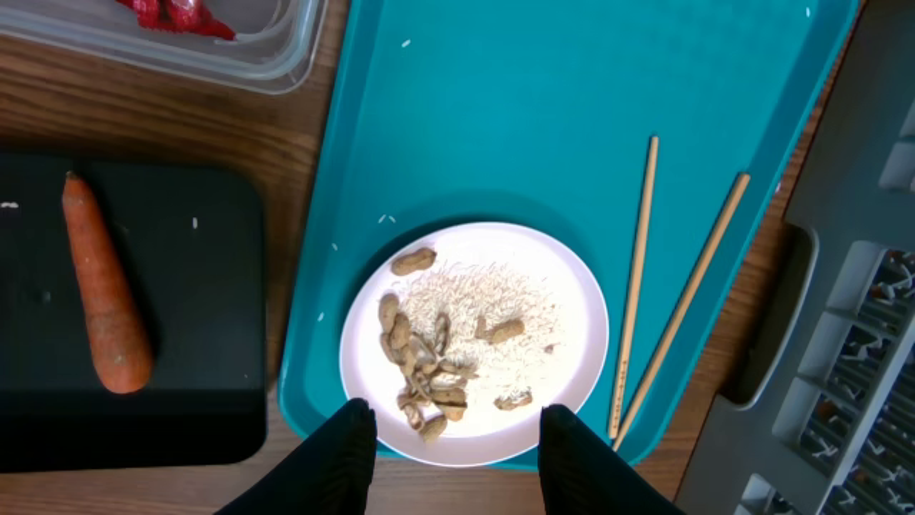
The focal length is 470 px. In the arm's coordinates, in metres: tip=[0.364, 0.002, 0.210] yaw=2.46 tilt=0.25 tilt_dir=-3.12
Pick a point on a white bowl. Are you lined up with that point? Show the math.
White bowl: pixel (475, 243)
Going straight down, the gripper lands at: (393, 215)
Offset right in the picture ≈ 0.053 m
Offset up in the picture ≈ -0.020 m
Picture right, in the arm's axes = (cos(yaw), sin(yaw)) = (cos(2.46), sin(2.46)) = (-0.777, 0.630)
Picture up, in the arm's axes = (-sin(yaw), cos(yaw)) = (-0.630, -0.777)
Move = offset right · picture right + offset up · picture up = 0.053 · (-0.777, 0.630) + (-0.020) · (-0.630, -0.777) = (-0.029, 0.049) m
Goal = tip + move = (0.364, 0.002) + (-0.029, 0.049) = (0.335, 0.051) m
Length of the move = √((-0.029)² + 0.049²) = 0.057 m
Lined up (within 0.02 m)? 0.057 ≥ 0.02, so no
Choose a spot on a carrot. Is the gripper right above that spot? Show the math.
Carrot: pixel (119, 342)
Going straight down, the gripper lands at: (393, 215)
Offset right in the picture ≈ -0.159 m
Offset up in the picture ≈ -0.064 m
Picture right, in the arm's axes = (cos(yaw), sin(yaw)) = (cos(2.46), sin(2.46)) = (-0.777, 0.630)
Picture up, in the arm's axes = (-sin(yaw), cos(yaw)) = (-0.630, -0.777)
Move = offset right · picture right + offset up · picture up = -0.159 · (-0.777, 0.630) + (-0.064) · (-0.630, -0.777) = (0.164, -0.050) m
Goal = tip + move = (0.364, 0.002) + (0.164, -0.050) = (0.528, -0.048) m
Length of the move = √(0.164² + (-0.050)²) = 0.171 m
Lined up (within 0.02 m)? 0.171 ≥ 0.02, so no
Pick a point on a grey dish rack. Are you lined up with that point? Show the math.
Grey dish rack: pixel (805, 449)
Going straight down, the gripper lands at: (393, 215)
Offset right in the picture ≈ 0.283 m
Offset up in the picture ≈ -0.165 m
Picture right, in the arm's axes = (cos(yaw), sin(yaw)) = (cos(2.46), sin(2.46)) = (-0.777, 0.630)
Picture up, in the arm's axes = (-sin(yaw), cos(yaw)) = (-0.630, -0.777)
Move = offset right · picture right + offset up · picture up = 0.283 · (-0.777, 0.630) + (-0.165) · (-0.630, -0.777) = (-0.116, 0.306) m
Goal = tip + move = (0.364, 0.002) + (-0.116, 0.306) = (0.248, 0.308) m
Length of the move = √((-0.116)² + 0.306²) = 0.327 m
Lined up (within 0.02 m)? 0.327 ≥ 0.02, so no
